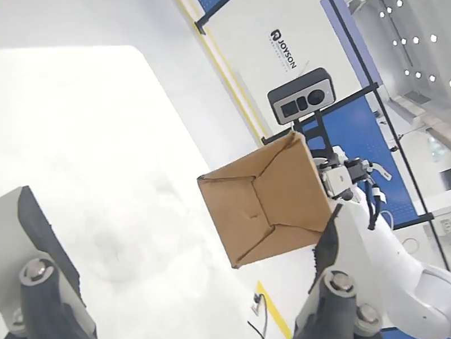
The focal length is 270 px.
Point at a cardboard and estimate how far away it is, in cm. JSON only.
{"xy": [269, 204], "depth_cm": 20.8}
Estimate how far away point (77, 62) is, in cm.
41.6
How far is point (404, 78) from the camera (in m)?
6.083
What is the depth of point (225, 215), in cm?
21.7
